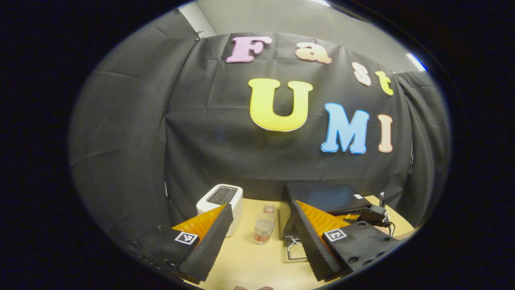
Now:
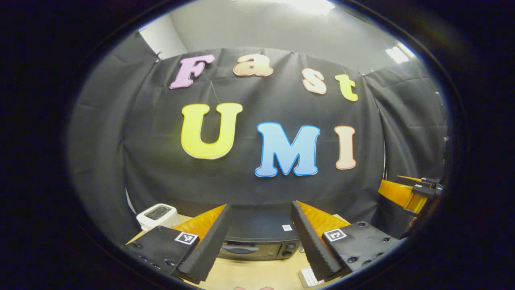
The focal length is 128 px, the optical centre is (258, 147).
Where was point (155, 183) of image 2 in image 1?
[207, 162]
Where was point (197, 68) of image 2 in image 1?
[256, 47]
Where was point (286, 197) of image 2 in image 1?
[342, 173]
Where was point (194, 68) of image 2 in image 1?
[252, 46]
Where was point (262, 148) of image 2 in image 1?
[328, 125]
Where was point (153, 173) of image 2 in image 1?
[206, 151]
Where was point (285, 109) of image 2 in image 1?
[343, 94]
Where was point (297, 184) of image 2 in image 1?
[350, 161]
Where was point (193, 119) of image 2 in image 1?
[263, 92]
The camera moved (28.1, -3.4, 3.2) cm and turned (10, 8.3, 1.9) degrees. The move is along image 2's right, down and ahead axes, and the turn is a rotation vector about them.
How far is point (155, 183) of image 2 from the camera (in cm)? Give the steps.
Match in image 1: (207, 162)
Lens distortion: too large to triangulate
Estimated depth ≈ 61.2 cm
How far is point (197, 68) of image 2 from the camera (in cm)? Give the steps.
Match in image 1: (256, 47)
Lens distortion: too large to triangulate
Estimated depth ≈ 65.9 cm
